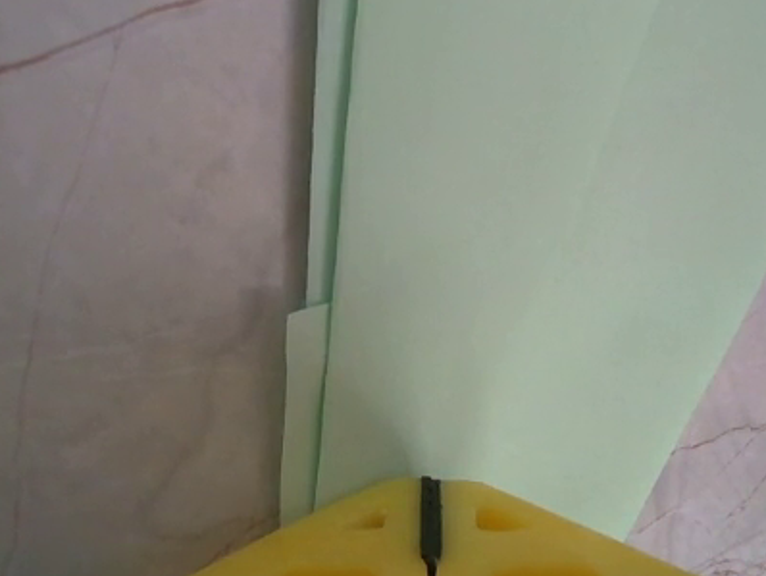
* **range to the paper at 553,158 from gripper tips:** 0.050 metres.
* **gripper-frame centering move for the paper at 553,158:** Right: 0.017 metres / up: 0.037 metres.
